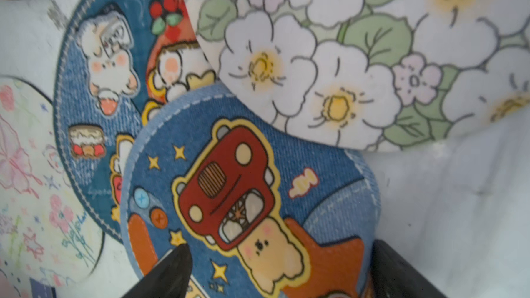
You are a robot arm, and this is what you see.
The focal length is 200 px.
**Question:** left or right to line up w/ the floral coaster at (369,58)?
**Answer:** right

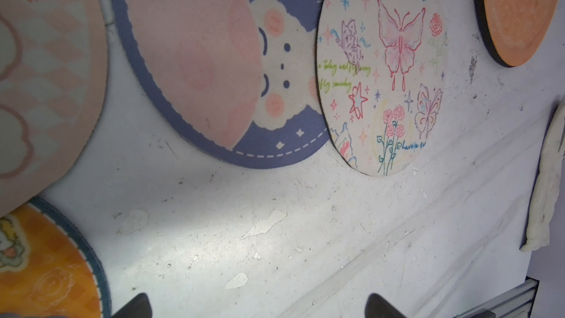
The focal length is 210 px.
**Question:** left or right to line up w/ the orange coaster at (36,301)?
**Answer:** left

